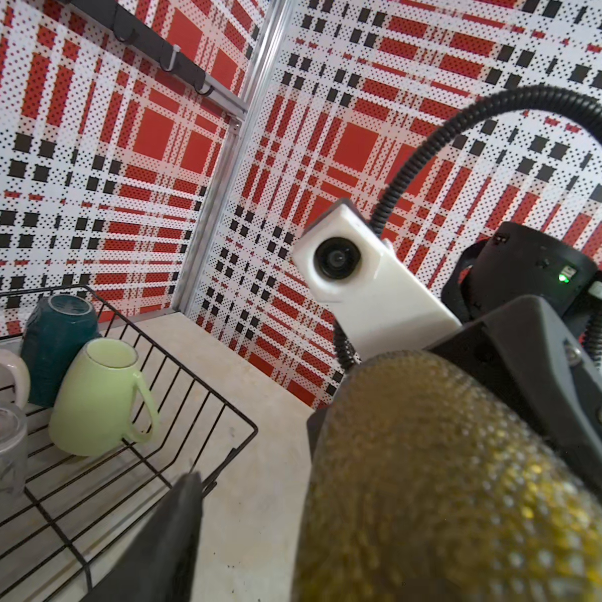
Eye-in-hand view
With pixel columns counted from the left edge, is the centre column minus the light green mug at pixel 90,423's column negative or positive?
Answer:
positive
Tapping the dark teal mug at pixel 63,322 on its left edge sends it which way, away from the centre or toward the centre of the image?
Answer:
toward the centre
